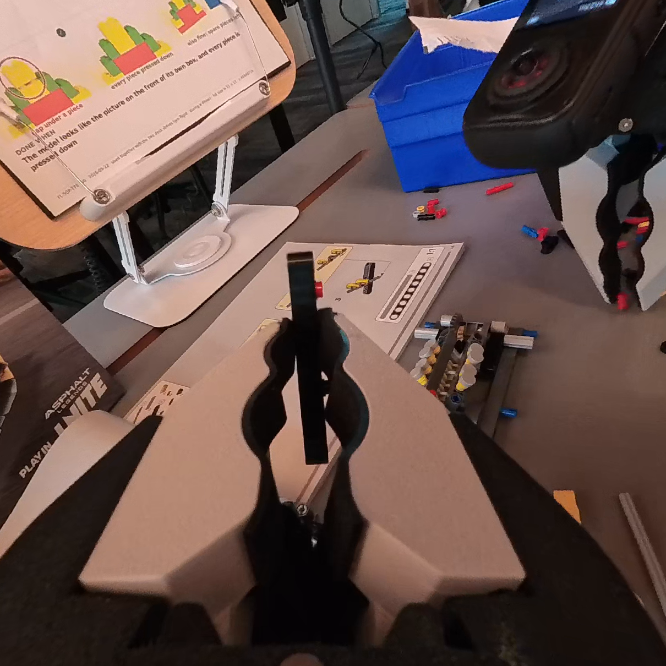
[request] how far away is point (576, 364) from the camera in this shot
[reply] 26.5 centimetres or so.
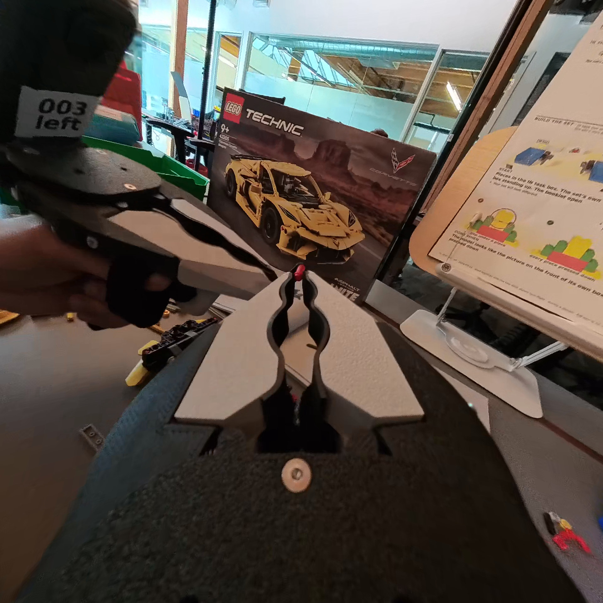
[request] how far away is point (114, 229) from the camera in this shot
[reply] 12.0 centimetres or so.
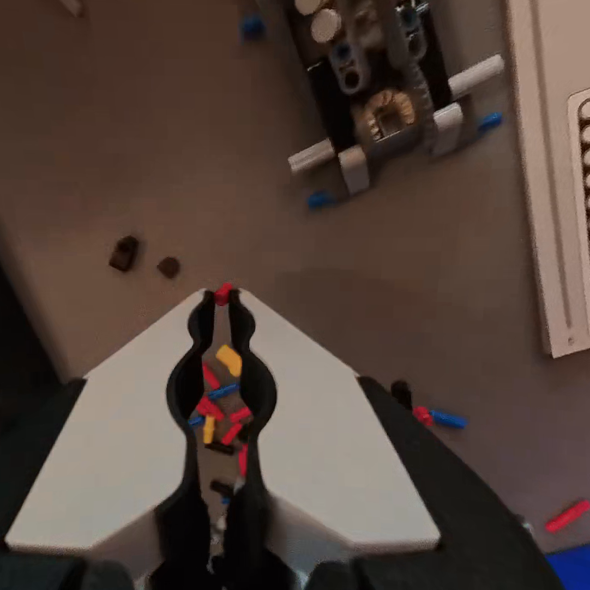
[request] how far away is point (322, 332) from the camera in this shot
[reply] 20.6 centimetres or so.
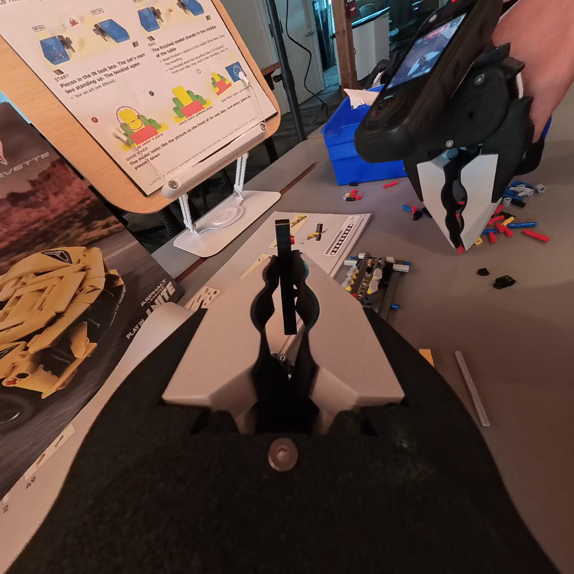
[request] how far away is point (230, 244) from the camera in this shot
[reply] 45.1 centimetres or so.
